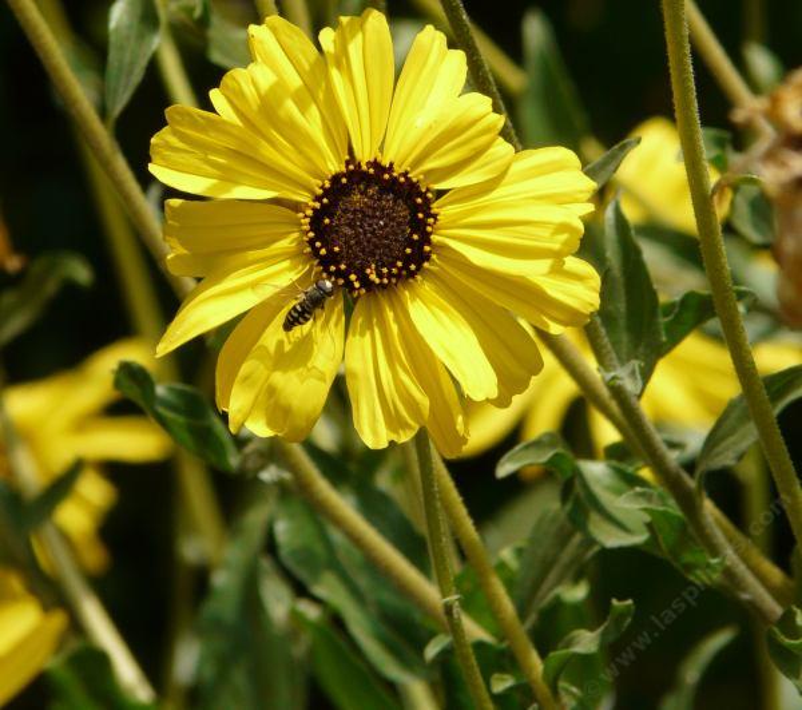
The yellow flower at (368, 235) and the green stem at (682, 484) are 0.048 m apart.
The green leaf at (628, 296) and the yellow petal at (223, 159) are 0.054 m apart.
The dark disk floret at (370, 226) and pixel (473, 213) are 0.016 m apart.
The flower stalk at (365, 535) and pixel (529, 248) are 0.047 m apart.
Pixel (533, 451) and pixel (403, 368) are 0.021 m apart.
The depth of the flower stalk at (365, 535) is 0.286 m.
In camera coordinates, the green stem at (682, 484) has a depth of 0.277 m.
